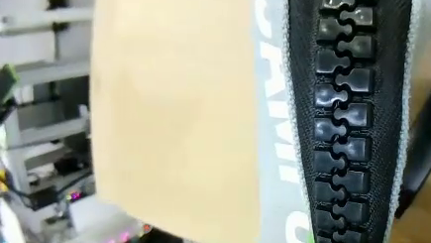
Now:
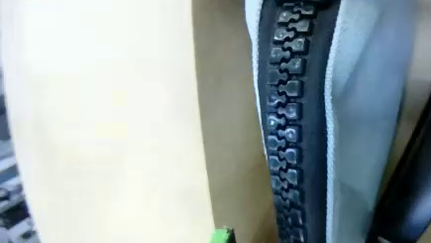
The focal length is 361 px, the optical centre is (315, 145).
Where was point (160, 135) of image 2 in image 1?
[231, 90]
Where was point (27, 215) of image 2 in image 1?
[54, 201]
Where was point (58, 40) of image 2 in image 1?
[152, 14]
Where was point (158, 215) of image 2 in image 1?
[217, 157]
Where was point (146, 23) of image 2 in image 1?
[232, 6]
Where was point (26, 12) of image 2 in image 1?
out of view
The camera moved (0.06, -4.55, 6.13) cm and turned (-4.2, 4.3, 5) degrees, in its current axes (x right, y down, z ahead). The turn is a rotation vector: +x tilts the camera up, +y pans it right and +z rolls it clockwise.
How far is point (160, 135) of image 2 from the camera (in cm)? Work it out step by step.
Same point in image 1: (231, 90)
Lens distortion: too large to triangulate
Estimated depth ≈ 18.0 cm
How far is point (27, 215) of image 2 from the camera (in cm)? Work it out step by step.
Same point in image 1: (54, 201)
Lens distortion: too large to triangulate
Estimated depth ≈ 127.8 cm
